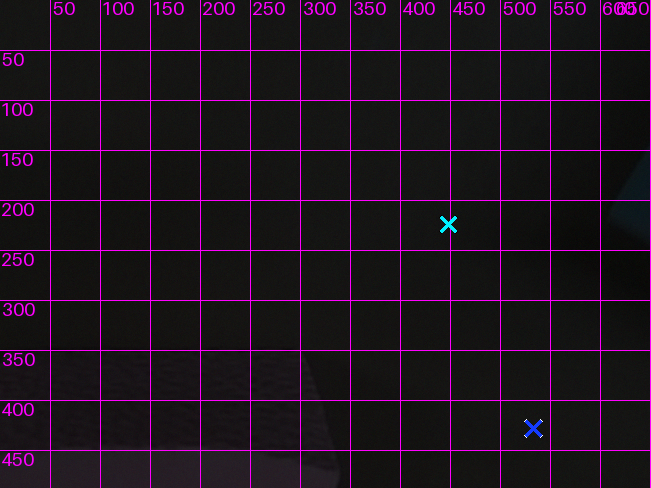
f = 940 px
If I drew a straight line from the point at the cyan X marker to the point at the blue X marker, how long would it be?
4.7cm.
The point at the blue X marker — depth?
20.5cm.
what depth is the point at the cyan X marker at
19.8cm.
